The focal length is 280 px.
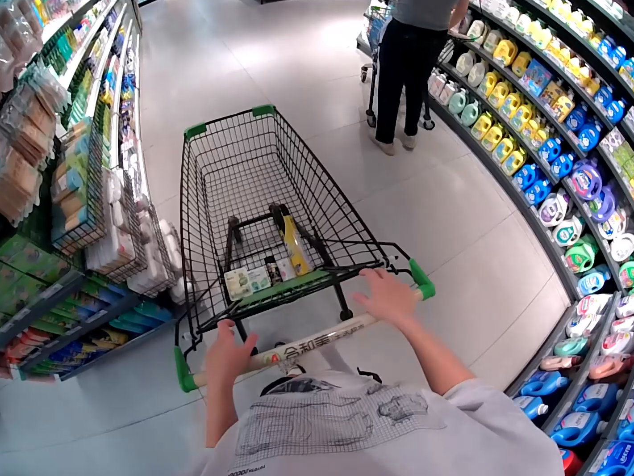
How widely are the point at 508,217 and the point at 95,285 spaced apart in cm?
251.2

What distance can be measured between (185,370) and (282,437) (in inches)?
11.37

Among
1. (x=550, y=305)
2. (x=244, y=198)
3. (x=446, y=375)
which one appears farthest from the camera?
(x=550, y=305)

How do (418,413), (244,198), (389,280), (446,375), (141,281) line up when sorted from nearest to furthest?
(418,413) < (446,375) < (389,280) < (141,281) < (244,198)

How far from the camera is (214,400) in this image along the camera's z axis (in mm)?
347

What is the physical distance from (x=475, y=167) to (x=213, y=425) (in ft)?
7.751

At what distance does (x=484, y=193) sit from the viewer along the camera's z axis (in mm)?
1836

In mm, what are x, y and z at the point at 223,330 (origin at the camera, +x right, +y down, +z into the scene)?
(-170, 165, 456)

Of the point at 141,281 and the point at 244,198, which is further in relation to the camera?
the point at 244,198

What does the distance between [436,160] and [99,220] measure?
82.68 inches

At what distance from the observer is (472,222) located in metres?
1.709

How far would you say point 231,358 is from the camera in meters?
0.399

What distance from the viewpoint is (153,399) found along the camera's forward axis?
1208 millimetres

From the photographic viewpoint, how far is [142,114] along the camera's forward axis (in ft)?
6.818

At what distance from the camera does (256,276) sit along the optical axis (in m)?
0.967

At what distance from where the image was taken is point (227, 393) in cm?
36.3

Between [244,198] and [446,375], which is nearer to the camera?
[446,375]

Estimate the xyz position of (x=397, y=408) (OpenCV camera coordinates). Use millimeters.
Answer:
(85, 182, 245)

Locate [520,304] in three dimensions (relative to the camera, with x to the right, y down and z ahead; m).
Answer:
(1.390, 0.443, 1.456)

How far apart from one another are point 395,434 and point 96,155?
0.899 metres

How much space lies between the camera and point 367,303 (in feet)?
1.609

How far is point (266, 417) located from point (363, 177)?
1644mm

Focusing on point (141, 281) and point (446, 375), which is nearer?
point (446, 375)
